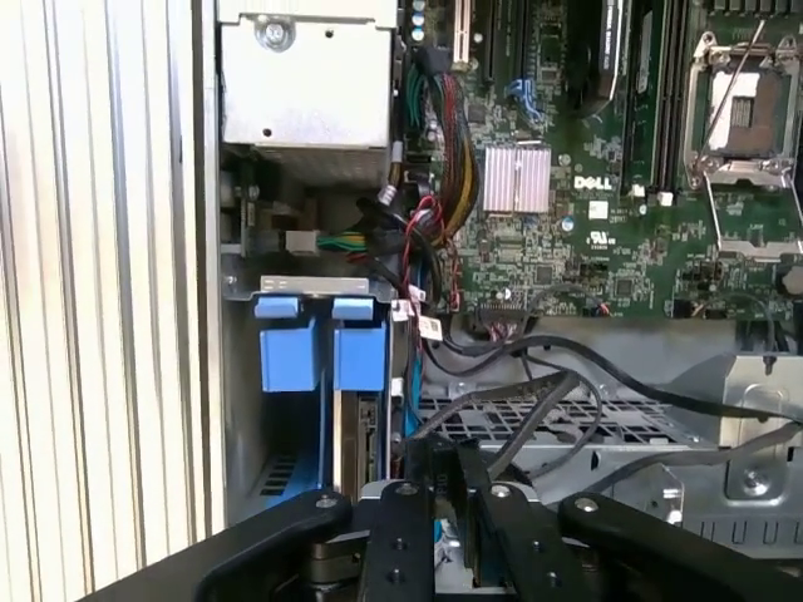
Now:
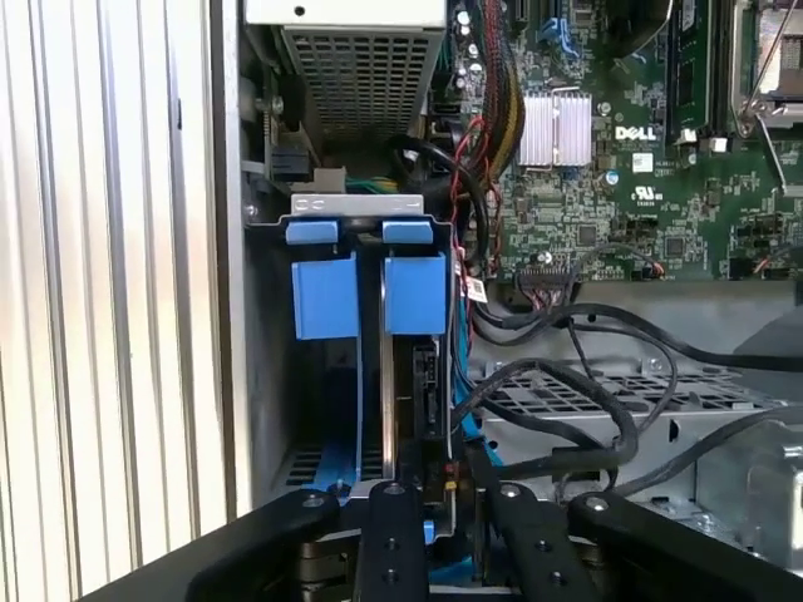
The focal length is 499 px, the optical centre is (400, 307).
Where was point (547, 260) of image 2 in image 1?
[506, 296]
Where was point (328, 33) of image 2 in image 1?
[291, 147]
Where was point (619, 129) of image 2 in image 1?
[577, 179]
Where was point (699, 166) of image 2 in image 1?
[650, 214]
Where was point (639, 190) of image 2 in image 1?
[593, 234]
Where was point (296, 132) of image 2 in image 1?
[271, 208]
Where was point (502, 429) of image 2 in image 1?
hidden
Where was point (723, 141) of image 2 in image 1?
[670, 195]
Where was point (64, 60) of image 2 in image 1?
[78, 103]
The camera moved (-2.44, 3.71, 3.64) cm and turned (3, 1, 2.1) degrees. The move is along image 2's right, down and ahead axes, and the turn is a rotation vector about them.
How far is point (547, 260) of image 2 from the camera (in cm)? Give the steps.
Same point in image 1: (506, 296)
Lens distortion: small
Corrected for the turn = (506, 296) rotated by (-3, -1, -2.1) degrees = (497, 318)
Parallax in y = 318 - 260 = 58 px
Pixels from centre = 318 - 307 = 11 px
Depth = (focal length * move down - pixels from centre * move ahead) / parallax = (499 * 3.71 - 11 * 3.64) / 58 = (1851.29 - 40.04) / 58 = 1811.25 / 58 = 31.2 cm
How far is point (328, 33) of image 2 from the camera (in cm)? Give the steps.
Same point in image 1: (291, 147)
Lens distortion: small
Corrected for the turn = (291, 147) rotated by (-3, -1, -2.1) degrees = (278, 179)
Parallax in y = 179 - 33 = 146 px
Pixels from centre = 179 - 307 = -128 px
Depth = (focal length * move down - pixels from centre * move ahead) / parallax = (499 * 3.71 - (-128) * 3.64) / 146 = (1851.29 - (-465.92)) / 146 = 2317.21 / 146 = 15.9 cm
